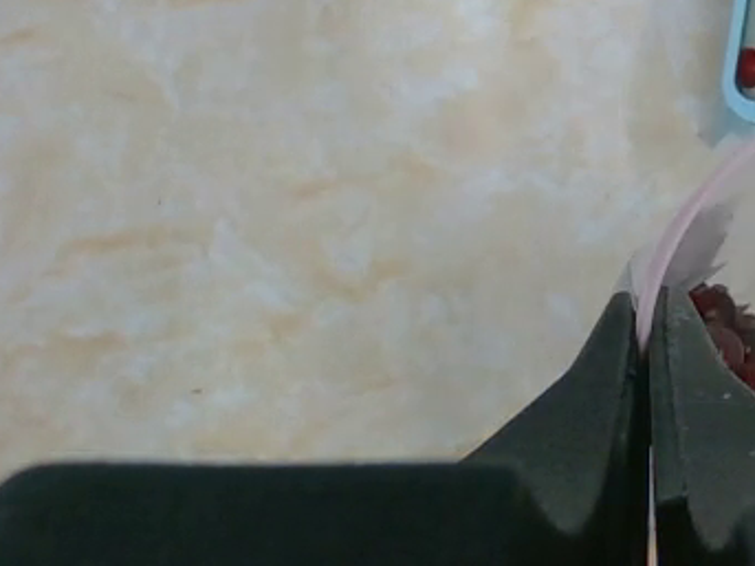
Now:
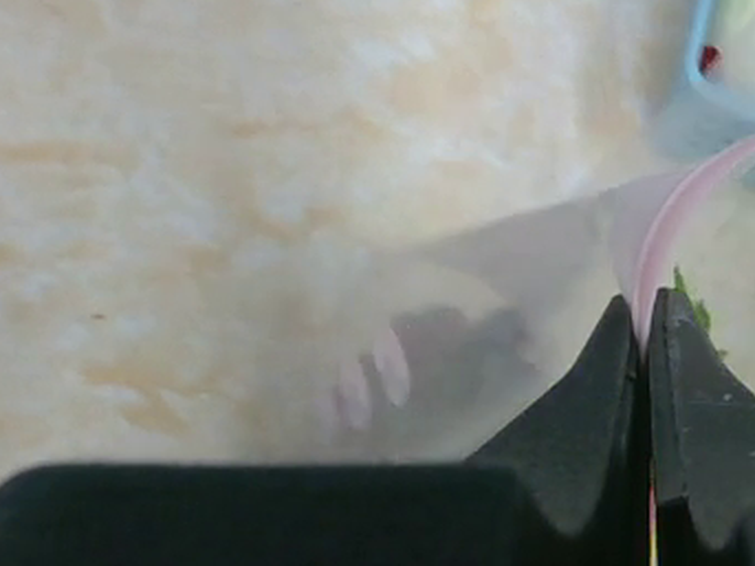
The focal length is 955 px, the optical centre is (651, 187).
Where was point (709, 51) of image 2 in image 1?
[749, 54]
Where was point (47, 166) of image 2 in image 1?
[134, 251]
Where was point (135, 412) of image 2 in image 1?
hidden
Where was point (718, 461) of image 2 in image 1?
on the gripper
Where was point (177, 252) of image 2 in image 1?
[258, 320]
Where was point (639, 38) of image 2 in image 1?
[688, 31]
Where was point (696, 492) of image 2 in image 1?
on the gripper
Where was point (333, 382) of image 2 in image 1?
[413, 431]
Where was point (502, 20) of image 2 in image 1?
[545, 35]
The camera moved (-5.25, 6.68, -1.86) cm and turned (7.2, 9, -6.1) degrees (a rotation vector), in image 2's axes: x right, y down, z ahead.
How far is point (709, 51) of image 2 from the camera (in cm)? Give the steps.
Same point in image 1: (749, 54)
Lens distortion: small
Without the rotation = (749, 54) rotated by (-7.2, -9, 6.1) degrees = (606, 178)
Disparity in y = 178 − 51 = 127 px
Pixels from centre = 178 − 187 = -9 px
Depth = (focal length × move down − pixels from centre × move ahead) / disparity = (955 × 6.68 − (-9) × (-1.86)) / 127 = (6379.4 − 16.74) / 127 = 6362.66 / 127 = 50.1 cm
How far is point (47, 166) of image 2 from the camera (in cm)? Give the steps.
Same point in image 1: (134, 251)
Lens distortion: too large to triangulate
Estimated depth ≈ 44.2 cm
